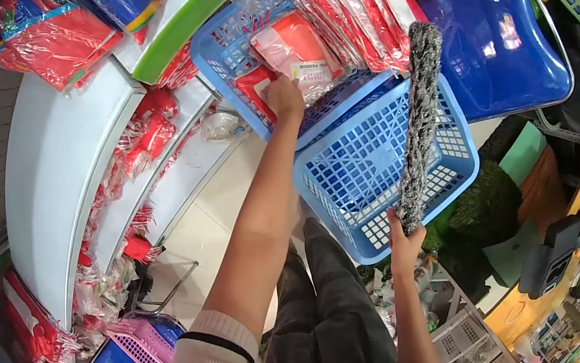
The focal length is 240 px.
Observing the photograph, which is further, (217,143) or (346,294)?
(217,143)

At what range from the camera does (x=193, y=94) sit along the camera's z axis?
0.552 meters

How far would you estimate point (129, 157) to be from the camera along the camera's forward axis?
48.0cm

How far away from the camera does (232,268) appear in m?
0.255

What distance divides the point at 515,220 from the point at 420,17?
1.241 metres

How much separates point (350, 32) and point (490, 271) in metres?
1.486

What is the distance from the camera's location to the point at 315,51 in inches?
19.67

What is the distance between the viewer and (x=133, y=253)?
1.000 m

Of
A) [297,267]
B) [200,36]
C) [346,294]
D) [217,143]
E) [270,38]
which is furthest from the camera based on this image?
[297,267]

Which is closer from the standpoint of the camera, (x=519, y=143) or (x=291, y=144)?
(x=291, y=144)

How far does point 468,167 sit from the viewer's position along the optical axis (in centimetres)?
50.4

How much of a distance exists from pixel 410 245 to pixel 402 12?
0.414 m

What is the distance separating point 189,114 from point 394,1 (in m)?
0.528

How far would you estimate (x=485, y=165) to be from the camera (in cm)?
94.2

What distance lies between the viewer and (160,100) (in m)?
0.515

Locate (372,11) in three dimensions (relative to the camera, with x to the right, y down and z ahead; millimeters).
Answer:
(139, -314, 343)

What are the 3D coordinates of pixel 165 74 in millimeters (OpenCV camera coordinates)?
(-269, -222, 425)

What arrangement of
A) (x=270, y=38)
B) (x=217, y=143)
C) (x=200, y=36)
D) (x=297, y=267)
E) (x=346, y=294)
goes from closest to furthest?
1. (x=200, y=36)
2. (x=270, y=38)
3. (x=346, y=294)
4. (x=217, y=143)
5. (x=297, y=267)

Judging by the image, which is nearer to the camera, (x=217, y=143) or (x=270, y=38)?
(x=270, y=38)

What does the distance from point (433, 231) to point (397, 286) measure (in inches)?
36.91

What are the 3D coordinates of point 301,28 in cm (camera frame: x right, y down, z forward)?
(1.6, -35.2, 47.5)

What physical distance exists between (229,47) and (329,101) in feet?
0.924

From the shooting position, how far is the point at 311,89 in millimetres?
516
